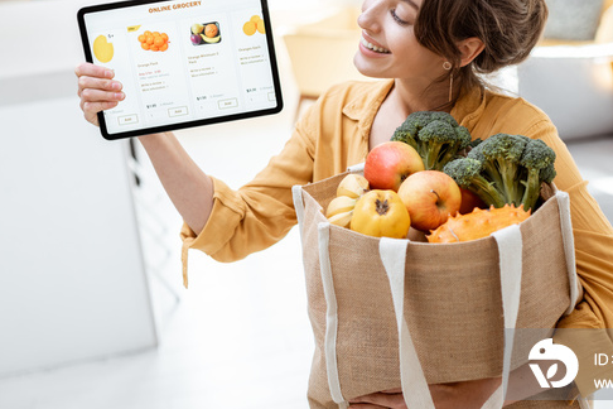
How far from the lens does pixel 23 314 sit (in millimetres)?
2510

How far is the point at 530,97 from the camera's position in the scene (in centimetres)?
281

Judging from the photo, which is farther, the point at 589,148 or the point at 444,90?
the point at 589,148

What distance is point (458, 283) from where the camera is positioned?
0.82m

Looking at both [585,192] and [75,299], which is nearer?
[585,192]

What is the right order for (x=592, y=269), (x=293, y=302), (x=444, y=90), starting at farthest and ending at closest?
(x=293, y=302) → (x=444, y=90) → (x=592, y=269)

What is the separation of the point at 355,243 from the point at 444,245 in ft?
0.32

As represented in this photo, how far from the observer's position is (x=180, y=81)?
3.45ft

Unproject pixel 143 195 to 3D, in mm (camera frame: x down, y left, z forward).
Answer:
(-48, 826, 3937)

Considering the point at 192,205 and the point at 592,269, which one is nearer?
the point at 592,269

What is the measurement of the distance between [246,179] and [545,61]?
1.79 meters

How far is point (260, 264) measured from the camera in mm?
3159

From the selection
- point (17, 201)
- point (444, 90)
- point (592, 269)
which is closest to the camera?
point (592, 269)

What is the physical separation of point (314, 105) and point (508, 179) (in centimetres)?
52

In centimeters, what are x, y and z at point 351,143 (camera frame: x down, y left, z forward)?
(-10, -7, 125)

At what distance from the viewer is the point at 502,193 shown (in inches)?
34.1

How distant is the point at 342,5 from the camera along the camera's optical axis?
5784 mm

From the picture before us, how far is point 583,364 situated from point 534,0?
500 mm

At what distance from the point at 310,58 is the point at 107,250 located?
2.15 m

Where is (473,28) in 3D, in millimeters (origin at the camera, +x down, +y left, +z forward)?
(-243, -231, 1072)

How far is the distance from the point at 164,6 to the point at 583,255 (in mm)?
630

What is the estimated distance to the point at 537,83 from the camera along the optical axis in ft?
9.23

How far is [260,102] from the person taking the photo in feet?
3.51
